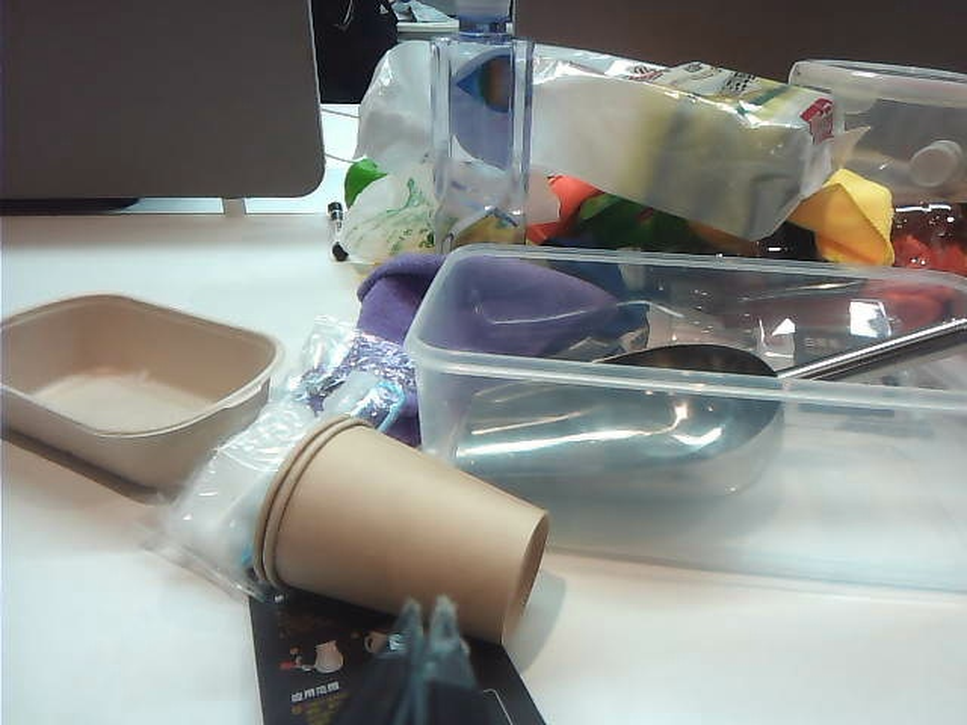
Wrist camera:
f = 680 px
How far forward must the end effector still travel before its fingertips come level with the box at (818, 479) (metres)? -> 0.164 metres
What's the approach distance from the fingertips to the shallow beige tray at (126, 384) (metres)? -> 0.312 metres
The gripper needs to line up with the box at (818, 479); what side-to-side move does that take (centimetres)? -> 14.1 centimetres right
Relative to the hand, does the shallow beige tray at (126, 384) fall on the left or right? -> Left
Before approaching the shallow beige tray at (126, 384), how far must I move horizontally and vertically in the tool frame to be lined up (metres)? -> 0.230 metres left, 0.145 metres down
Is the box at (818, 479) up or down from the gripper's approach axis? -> Down
